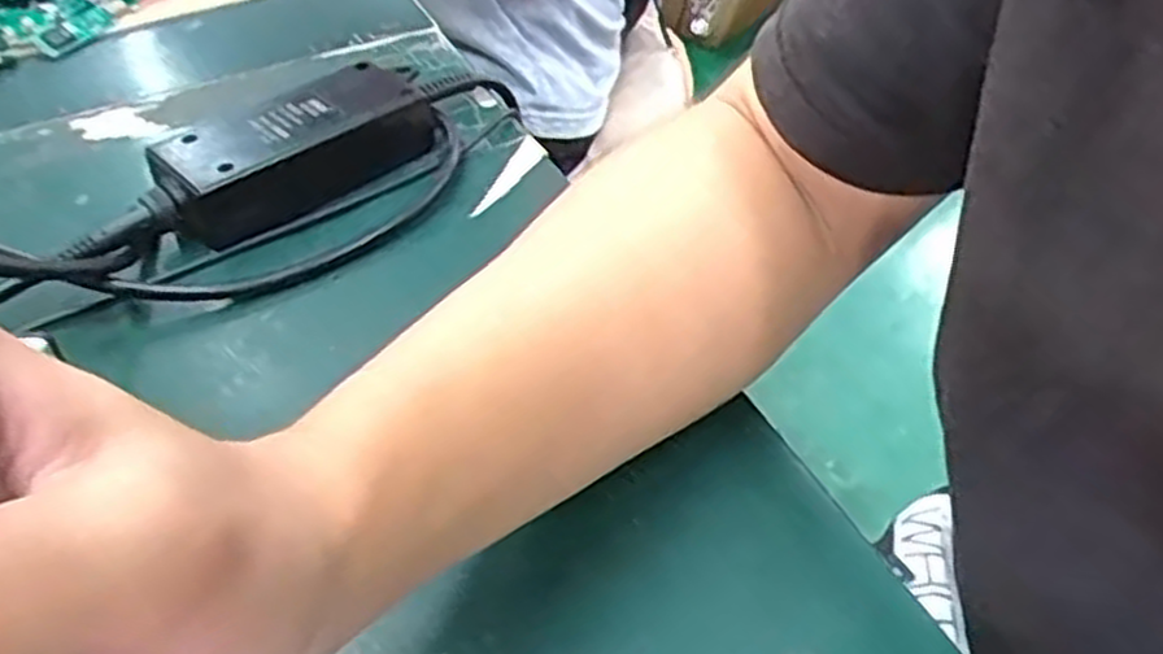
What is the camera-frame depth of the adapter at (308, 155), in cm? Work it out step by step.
Edges: (173, 203), (426, 101)
True size parallel to the image plane: about 12.2 cm
Size in pixels = sqrt((426 - 173)^2 + (203 - 101)^2) = 273 px
Focal length: about 990 px
Distance = focal length * true size / size in pixels = 990 * 12.2 / 273 = 44.2 cm
